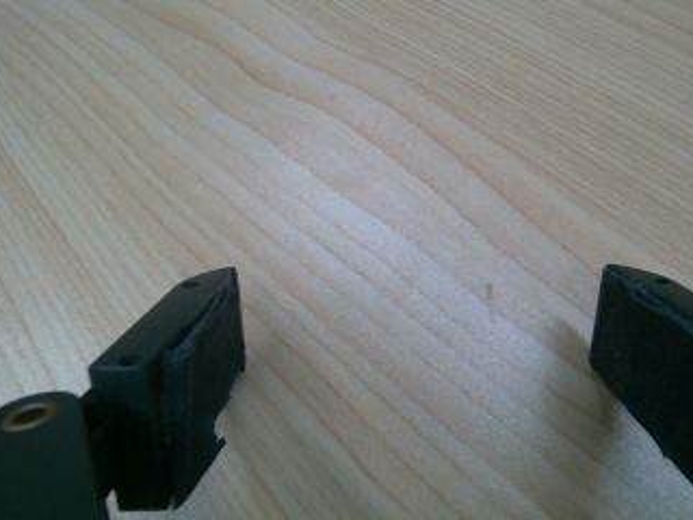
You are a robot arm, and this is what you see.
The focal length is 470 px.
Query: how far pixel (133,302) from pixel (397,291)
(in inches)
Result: approximately 2.4 in
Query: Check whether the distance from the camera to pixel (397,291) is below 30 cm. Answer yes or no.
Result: yes
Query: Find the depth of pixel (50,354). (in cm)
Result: approximately 10.8 cm
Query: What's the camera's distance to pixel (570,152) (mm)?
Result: approximately 128 mm
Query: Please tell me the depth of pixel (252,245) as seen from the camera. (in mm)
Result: approximately 119 mm
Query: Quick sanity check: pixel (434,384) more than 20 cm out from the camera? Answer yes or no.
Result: no
